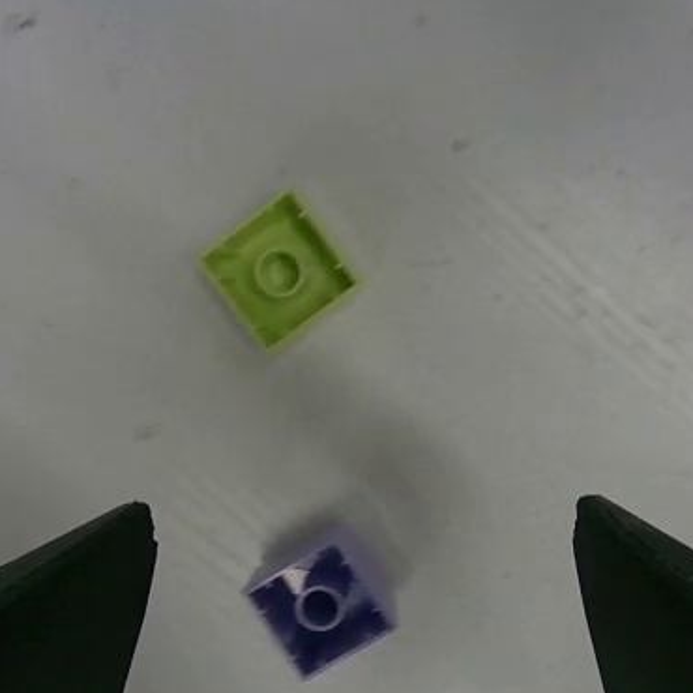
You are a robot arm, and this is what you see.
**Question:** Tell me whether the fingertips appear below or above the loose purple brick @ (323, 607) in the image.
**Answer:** above

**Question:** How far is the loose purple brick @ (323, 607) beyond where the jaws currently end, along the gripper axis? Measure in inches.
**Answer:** ~0.5 in

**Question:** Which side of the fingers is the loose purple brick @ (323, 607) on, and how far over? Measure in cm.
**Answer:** left by 1.3 cm

